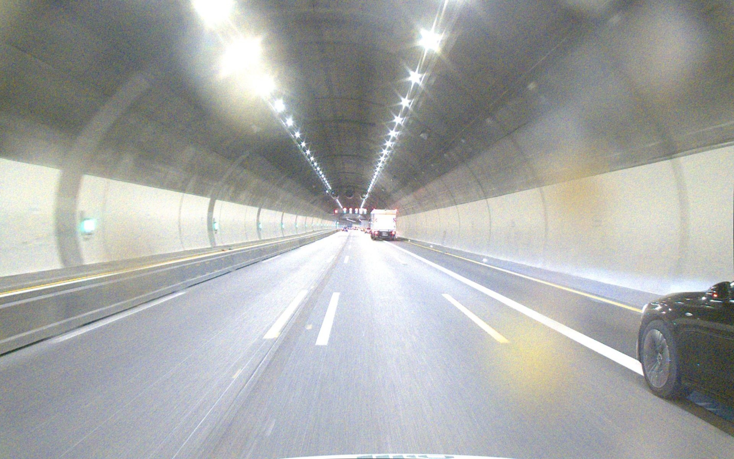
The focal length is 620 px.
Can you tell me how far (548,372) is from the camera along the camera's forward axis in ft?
21.6

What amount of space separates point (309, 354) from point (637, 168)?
1150cm

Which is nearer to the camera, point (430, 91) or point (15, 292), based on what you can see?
point (15, 292)

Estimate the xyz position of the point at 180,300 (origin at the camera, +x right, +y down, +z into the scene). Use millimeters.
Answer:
(-3893, 1440, 12500)

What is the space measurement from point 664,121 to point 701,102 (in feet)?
4.96

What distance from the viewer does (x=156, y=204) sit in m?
29.0

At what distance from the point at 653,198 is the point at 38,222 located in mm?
17196

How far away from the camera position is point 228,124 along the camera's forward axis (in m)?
31.3

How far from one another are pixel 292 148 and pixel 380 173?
22.0 meters

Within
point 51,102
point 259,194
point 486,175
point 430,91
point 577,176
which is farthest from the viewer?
point 259,194

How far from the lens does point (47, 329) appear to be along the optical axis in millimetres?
8170

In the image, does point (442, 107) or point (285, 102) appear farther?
point (285, 102)

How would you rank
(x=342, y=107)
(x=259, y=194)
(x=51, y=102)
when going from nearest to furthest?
(x=51, y=102), (x=342, y=107), (x=259, y=194)

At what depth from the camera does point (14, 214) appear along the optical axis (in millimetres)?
17115

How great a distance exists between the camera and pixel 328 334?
870 cm

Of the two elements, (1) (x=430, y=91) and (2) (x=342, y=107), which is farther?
(2) (x=342, y=107)

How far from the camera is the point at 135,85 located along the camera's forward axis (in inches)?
793

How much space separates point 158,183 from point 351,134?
811 inches

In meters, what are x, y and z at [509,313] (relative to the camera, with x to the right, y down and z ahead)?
(2.45, 1.50, 11.06)

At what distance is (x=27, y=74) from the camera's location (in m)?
15.1

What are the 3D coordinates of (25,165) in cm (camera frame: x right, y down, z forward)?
(-974, -160, 1728)

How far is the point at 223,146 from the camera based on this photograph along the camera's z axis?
113 ft

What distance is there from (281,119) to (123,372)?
30.8 meters
